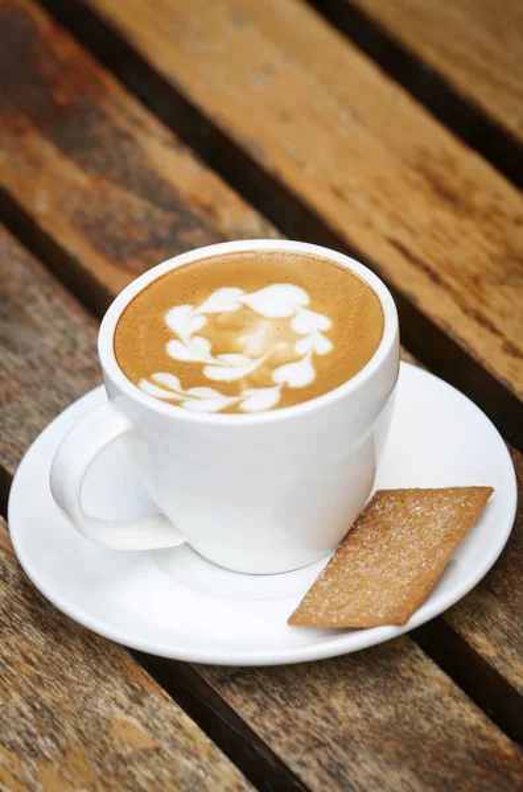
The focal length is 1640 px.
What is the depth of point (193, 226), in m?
0.66
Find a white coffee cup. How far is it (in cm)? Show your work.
Pixel: (238, 457)
Opposite edges: (53, 489), (388, 420)
Size in the image = sqrt((388 - 53)**2 + (489 - 420)**2) = 342 px
Real size ~ 10.1 cm
Distance = focal length * real size / size in the image = 1640 * 10.1 / 342 = 48.4 cm
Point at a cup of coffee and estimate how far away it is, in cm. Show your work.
Pixel: (243, 404)
Opposite edges: (135, 549), (346, 256)
Size in the image = sqrt((346 - 135)**2 + (549 - 256)**2) = 361 px
Real size ~ 10.9 cm
Distance = focal length * real size / size in the image = 1640 * 10.9 / 361 = 49.5 cm
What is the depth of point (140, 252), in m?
0.65
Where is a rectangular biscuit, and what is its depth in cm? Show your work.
Pixel: (391, 556)
Opposite edges: (296, 625), (489, 487)
Size in the image = sqrt((489 - 296)**2 + (625 - 487)**2) = 237 px
Real size ~ 7.0 cm
Distance = focal length * real size / size in the image = 1640 * 7.0 / 237 = 48.4 cm
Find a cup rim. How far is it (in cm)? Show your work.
Pixel: (246, 247)
Opposite edges: (98, 347), (396, 316)
Size in the image = sqrt((396 - 98)**2 + (347 - 316)**2) = 300 px
Real size ~ 9.2 cm
Distance = focal length * real size / size in the image = 1640 * 9.2 / 300 = 50.3 cm
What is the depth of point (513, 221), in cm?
64.3
